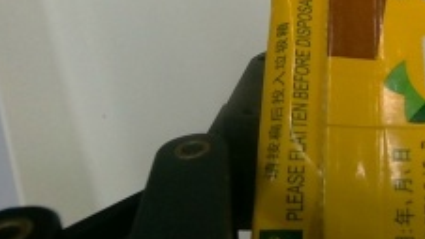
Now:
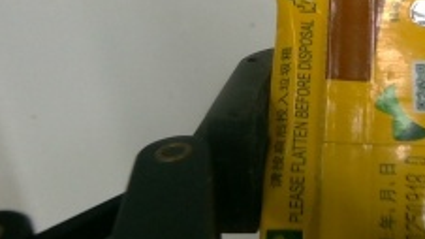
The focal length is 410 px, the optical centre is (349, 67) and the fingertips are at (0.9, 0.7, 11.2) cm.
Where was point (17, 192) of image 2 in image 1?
[90, 186]
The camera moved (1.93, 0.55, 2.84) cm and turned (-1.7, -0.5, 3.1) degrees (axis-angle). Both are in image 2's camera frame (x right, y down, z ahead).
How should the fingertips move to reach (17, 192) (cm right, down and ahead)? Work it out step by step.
Match in image 1: (90, 186)
Lens distortion: small
With the camera's turn undone = (90, 186) rotated by (1.7, 0.5, -3.1) degrees = (104, 186)
Disparity in x = 104 − 17 = 87 px
Pixels from centre = 104 − 349 = -245 px
Depth = (focal length × move right − pixels from centre × move ahead) / disparity = (410 × 1.93 − (-245) × 2.84) / 87 = (791.3 − (-695.8)) / 87 = 1487.1 / 87 = 17.1 cm
Right of the camera ≈ -14.0 cm
Down from the camera ≈ 5.3 cm
Offset = (right, down, depth) − fingertips = (-14.0, 5.3, 17.1) − (0.9, 0.7, 11.2) = (-14.9, 4.6, 5.9) cm
Between the fingers? no
